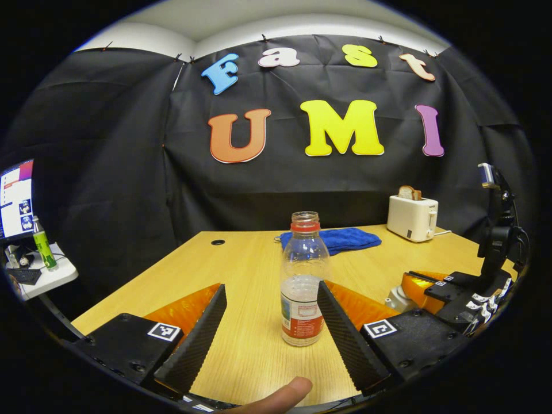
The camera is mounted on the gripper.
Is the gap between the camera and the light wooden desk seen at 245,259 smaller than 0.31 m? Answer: No
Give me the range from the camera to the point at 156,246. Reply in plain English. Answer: 0.670 m or so.
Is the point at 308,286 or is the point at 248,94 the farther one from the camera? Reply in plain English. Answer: The point at 248,94 is farther.
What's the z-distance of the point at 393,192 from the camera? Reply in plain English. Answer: Maybe 0.643 m.
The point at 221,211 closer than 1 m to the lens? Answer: Yes
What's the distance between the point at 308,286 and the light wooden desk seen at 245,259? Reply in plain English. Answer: 0.350 m
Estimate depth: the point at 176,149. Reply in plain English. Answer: The camera is 0.713 m from the point at 176,149.
